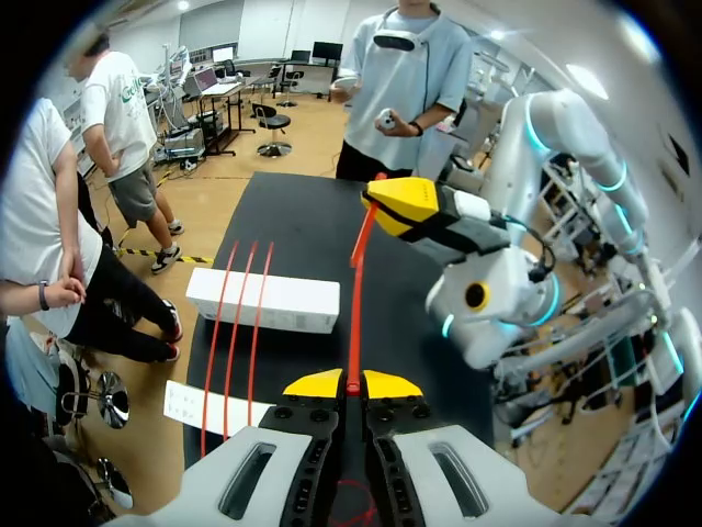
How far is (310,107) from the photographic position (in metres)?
3.047

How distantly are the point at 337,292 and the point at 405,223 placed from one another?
0.836 ft

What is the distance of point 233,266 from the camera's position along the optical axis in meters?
0.499

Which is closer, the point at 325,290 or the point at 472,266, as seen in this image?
the point at 472,266

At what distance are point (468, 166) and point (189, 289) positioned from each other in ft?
8.607

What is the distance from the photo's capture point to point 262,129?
2.404m

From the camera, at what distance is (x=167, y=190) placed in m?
1.563

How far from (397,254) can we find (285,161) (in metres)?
1.926

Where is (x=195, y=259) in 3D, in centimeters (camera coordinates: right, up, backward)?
(-108.5, 7.8, -130.0)

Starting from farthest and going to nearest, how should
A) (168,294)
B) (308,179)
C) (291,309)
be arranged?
(168,294)
(308,179)
(291,309)

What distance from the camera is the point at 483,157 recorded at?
123.81 inches

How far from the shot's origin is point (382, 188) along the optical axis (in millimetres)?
147

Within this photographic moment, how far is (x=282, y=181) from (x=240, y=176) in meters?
1.498

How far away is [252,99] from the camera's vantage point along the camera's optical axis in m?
2.993

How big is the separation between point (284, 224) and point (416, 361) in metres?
0.478

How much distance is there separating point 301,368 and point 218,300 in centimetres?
20.2

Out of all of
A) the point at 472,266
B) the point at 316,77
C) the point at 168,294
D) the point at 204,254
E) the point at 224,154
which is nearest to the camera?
the point at 472,266

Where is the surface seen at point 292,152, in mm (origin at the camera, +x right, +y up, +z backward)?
(-674, 1254, -2154)

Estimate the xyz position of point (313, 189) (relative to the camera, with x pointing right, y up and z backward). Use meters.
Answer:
(-0.138, 0.262, -0.704)

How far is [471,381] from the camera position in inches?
18.41

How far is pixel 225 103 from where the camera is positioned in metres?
2.769

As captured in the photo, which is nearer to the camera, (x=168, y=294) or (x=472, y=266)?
(x=472, y=266)

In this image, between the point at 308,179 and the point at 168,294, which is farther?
the point at 168,294
